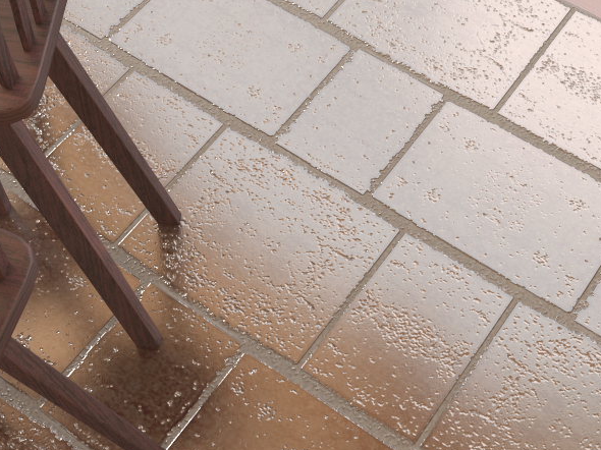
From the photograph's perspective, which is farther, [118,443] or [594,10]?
[594,10]

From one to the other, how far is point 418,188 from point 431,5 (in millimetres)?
572

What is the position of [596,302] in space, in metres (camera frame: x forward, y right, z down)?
(1.96, 0.65, 0.17)

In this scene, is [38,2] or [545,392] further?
[545,392]

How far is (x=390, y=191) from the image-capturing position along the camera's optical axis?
6.98 ft

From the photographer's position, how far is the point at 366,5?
7.93 ft

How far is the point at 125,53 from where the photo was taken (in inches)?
93.0

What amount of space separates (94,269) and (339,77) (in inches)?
35.2

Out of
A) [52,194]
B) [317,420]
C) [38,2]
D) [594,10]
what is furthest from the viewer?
[594,10]

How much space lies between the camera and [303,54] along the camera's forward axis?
2.34m

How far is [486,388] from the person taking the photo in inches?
73.8

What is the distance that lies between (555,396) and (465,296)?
0.96 ft

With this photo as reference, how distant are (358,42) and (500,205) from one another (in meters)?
0.59

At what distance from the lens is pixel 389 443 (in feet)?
5.99

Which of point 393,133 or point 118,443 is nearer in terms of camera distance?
point 118,443

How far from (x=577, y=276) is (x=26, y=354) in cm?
123

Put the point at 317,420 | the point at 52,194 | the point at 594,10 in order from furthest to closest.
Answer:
1. the point at 594,10
2. the point at 317,420
3. the point at 52,194

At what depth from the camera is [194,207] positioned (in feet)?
6.98

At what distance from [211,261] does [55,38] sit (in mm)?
845

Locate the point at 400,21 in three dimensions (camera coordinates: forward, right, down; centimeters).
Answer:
(238, 26, -53)

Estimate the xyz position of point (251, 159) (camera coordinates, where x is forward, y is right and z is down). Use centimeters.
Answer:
(219, -12, -16)

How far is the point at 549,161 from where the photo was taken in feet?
7.06

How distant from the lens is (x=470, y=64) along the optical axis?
2306 mm
